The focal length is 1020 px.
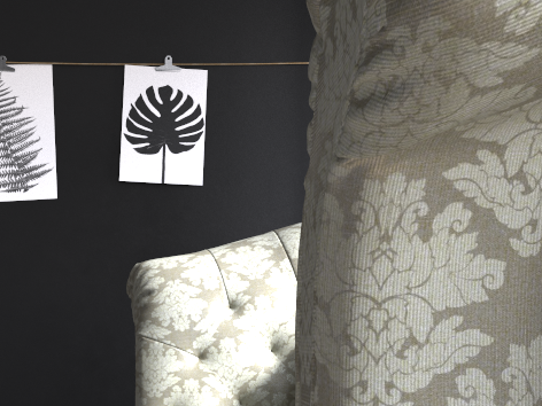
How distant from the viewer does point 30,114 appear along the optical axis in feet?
15.9

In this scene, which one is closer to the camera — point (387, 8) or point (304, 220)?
point (387, 8)

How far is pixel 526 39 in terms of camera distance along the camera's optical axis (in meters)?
0.62

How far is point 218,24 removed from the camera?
510 cm

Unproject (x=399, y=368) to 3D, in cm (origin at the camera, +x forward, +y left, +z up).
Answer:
(73, -9, -12)

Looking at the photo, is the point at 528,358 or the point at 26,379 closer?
the point at 528,358

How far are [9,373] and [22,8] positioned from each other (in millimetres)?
1751

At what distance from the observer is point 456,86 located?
64cm

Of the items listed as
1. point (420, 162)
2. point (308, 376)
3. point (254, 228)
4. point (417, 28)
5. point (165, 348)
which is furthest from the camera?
point (254, 228)

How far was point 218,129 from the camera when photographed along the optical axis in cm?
501

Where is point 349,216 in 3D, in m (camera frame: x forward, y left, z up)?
(0.73, -0.06, -0.01)

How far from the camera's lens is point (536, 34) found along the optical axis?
62cm

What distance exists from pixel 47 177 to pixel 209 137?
2.65 feet

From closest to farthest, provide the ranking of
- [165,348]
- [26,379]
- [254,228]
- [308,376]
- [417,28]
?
[417,28] < [308,376] < [165,348] < [26,379] < [254,228]

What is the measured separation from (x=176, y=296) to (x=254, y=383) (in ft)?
1.12

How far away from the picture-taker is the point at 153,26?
5.03 metres

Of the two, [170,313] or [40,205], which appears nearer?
[170,313]

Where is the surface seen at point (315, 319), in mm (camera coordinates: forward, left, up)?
(765, -33, -87)

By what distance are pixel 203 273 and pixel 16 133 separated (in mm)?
2110

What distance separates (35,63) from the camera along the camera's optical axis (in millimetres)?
4870

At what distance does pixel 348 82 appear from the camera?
70 cm

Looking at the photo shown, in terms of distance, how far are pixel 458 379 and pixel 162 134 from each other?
427 cm

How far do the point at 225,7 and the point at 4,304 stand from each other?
1811 millimetres
